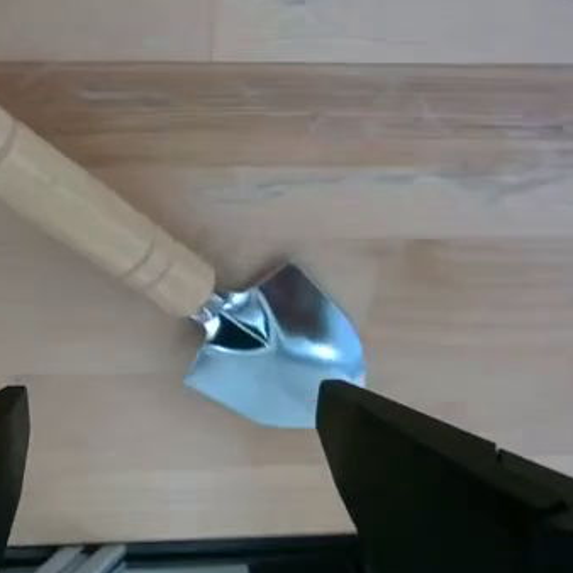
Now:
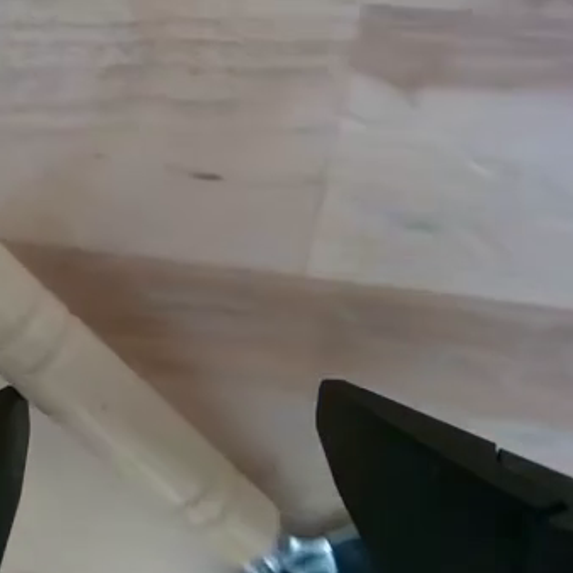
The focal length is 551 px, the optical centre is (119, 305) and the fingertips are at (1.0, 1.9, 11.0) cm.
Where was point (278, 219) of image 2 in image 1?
[180, 9]
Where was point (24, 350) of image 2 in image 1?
out of view
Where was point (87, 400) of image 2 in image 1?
[36, 190]
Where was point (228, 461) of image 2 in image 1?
[165, 232]
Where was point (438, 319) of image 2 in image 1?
[317, 85]
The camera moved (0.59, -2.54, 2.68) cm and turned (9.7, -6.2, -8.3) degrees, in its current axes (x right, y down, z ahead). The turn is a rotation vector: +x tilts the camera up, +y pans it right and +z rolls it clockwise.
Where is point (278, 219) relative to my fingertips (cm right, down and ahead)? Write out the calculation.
In image 1: (180, 9)
Lens distortion: small
Corrected for the turn = (180, 9) rotated by (-9.7, 6.2, 8.3) degrees = (269, 130)
Shift in y = 130 - 219 = -89 px
Pixels from centre = 130 - 305 = -175 px
Depth = (focal length × move down - pixels from centre × move ahead) / shift = (551 × (-2.54) - (-175) × 2.68) / (-89) = (-1399.54 - (-469)) / (-89) = -930.54 / (-89) = 10.5 cm
Right of the camera = (x - centre x) × depth / focal length = (278 - 119) × 10.5 / 551 = 3.0 cm
Down from the camera = (y - centre y) × depth / focal length = (219 - 305) × 10.5 / 551 = -1.6 cm
Offset = (right, down, depth) - fingertips = (3.0, -1.6, 10.5) - (1.0, 1.9, 11.0) = (2.0, -3.5, -0.5) cm
Between the fingers? no
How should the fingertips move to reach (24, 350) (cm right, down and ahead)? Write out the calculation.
In image 1: out of view, so can't triangulate
Depth ≈ 10.1 cm
Right of the camera = (x - centre x) × depth / focal length = (24 - 119) × 10.1 / 551 = -1.7 cm
Down from the camera = (y - centre y) × depth / focal length = (350 - 305) × 10.1 / 551 = 0.8 cm
Offset = (right, down, depth) - fingertips = (-1.7, 0.8, 10.1) - (1.0, 1.9, 11.0) = (-2.7, -1.1, -0.9) cm
Between the fingers? maybe
